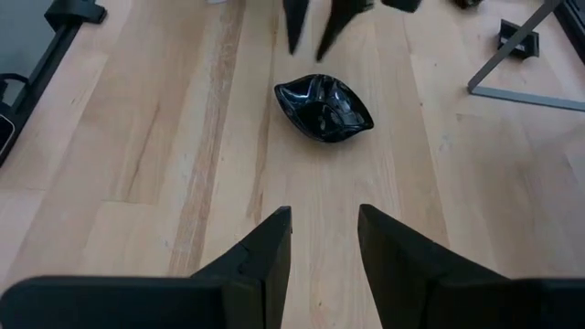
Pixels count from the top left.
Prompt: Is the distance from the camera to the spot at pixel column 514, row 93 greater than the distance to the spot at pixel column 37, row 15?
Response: Yes

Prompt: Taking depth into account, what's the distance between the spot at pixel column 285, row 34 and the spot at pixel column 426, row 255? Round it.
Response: 39 centimetres

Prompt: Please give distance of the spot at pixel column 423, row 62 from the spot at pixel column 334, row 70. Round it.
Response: 14 centimetres

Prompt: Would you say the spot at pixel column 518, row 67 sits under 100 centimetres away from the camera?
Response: Yes

